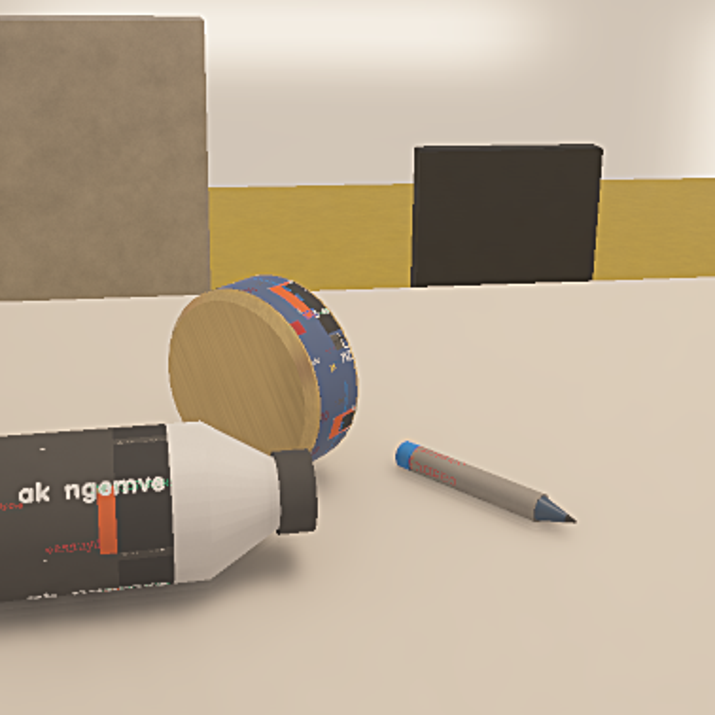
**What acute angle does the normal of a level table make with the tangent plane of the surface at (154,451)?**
Approximately 68 degrees.

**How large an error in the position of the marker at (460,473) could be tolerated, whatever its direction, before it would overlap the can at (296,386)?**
Approximately 2.7 centimeters.

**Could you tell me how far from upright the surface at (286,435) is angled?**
Approximately 0 degrees.

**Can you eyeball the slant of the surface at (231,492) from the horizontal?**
Approximately 63 degrees.

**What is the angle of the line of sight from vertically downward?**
Approximately 69 degrees.

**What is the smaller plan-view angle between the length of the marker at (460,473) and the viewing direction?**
Approximately 48 degrees.

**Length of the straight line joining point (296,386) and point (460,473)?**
Approximately 8.1 centimeters.

